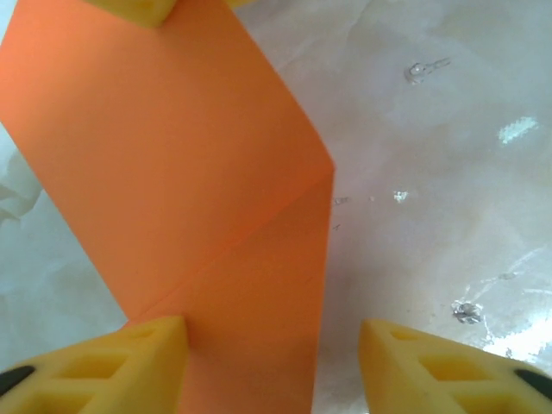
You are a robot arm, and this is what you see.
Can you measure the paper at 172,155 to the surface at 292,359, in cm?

6.1

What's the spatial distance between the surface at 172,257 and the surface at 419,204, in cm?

7.9

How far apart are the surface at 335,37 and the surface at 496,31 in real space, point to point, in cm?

5.0

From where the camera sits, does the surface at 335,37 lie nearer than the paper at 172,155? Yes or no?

no

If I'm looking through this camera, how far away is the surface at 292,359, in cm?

8.7

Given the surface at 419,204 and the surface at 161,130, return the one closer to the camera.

surface at 161,130

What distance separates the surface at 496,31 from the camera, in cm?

10.6

